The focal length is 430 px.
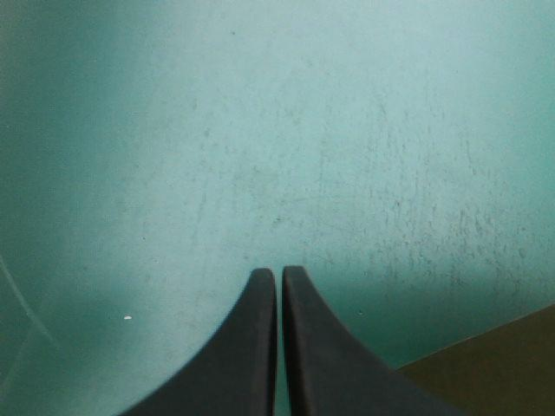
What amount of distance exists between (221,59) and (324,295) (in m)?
0.188

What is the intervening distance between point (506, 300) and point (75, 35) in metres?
0.400

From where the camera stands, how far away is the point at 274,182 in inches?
12.24

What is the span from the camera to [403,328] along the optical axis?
33.0 centimetres

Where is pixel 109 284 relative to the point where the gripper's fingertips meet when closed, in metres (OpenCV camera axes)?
(-0.097, 0.025, 0.130)

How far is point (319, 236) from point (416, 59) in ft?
0.670

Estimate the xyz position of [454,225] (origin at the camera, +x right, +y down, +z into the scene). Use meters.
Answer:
(0.158, 0.034, 0.377)

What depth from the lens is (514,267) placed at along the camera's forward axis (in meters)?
0.397

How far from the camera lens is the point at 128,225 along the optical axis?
262mm

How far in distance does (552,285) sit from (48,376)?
427 millimetres

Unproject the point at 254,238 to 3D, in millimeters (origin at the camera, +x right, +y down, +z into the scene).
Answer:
(-13, 36, 295)

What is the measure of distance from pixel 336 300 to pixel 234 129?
0.144 metres

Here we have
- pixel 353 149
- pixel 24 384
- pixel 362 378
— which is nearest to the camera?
pixel 362 378

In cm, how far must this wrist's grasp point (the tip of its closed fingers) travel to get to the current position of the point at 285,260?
18.2

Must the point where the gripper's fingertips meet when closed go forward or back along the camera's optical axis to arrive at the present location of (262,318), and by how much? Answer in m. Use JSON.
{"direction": "back", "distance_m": 0.031}

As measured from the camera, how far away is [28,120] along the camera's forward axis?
0.825ft

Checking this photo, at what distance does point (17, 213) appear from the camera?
239mm

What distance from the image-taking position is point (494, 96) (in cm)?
44.1

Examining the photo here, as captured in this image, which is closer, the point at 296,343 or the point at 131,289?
the point at 296,343

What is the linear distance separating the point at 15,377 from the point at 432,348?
11.13 inches

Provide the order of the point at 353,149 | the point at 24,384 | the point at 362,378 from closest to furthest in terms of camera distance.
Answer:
the point at 362,378 → the point at 24,384 → the point at 353,149

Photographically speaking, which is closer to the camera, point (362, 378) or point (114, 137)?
point (362, 378)

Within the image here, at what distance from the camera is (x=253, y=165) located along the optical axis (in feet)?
1.007

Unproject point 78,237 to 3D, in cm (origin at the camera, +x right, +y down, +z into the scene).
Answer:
(-11.3, 3.0, 24.9)

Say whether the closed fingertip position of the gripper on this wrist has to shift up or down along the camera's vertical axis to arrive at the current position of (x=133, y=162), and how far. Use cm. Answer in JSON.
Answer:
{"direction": "up", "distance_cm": 4.7}

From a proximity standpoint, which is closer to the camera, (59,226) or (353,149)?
(59,226)

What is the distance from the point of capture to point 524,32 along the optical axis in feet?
1.601
